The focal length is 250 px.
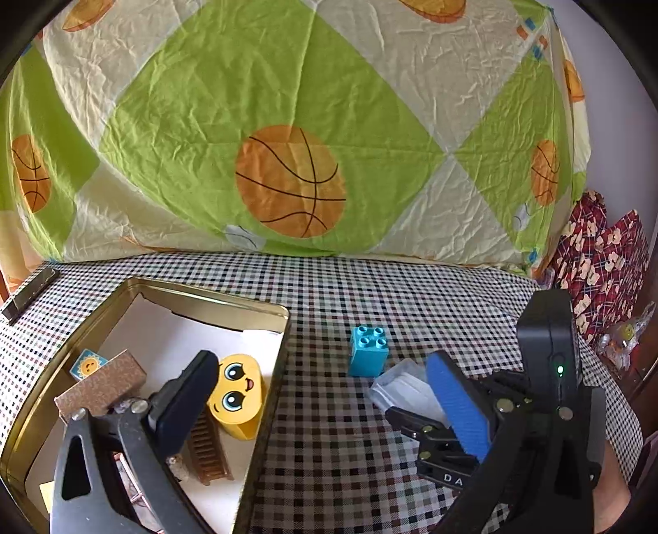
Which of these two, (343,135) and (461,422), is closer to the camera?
(461,422)

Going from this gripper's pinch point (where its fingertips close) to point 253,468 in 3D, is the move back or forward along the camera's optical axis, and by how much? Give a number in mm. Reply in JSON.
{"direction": "back", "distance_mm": 18}

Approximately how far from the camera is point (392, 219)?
36.8cm

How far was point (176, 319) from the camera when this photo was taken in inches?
9.52

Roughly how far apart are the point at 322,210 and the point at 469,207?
266 millimetres

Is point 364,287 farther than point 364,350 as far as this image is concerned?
Yes

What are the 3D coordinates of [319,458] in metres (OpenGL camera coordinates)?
(-0.002, -0.133, -0.154)

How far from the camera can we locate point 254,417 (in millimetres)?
142

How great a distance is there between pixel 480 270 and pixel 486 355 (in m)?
0.256

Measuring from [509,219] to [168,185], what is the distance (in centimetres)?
61.2

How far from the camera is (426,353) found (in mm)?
260

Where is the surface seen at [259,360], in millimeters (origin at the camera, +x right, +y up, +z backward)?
(-58, -74, -221)

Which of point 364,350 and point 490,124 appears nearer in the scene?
point 364,350

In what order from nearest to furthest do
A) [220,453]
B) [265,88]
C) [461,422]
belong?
[461,422], [220,453], [265,88]

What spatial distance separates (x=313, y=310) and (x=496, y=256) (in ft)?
1.372

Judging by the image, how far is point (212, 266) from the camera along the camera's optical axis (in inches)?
13.84

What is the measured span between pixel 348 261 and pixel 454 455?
34.6 centimetres

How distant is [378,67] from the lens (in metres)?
0.239

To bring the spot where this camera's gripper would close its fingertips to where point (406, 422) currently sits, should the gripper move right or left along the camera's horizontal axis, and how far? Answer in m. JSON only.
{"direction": "right", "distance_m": 0.062}

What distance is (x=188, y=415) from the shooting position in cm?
7.5

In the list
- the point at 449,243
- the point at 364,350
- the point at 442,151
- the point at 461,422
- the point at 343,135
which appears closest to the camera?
the point at 461,422

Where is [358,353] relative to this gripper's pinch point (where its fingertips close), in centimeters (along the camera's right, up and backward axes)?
(3.2, -2.9, -8.1)

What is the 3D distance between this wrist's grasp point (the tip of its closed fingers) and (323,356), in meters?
0.122

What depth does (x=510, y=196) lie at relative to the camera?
37.4 cm

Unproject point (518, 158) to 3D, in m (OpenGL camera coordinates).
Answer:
(0.381, 0.237, -0.332)

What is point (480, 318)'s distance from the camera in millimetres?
325

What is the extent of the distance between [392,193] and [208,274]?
11.59 inches
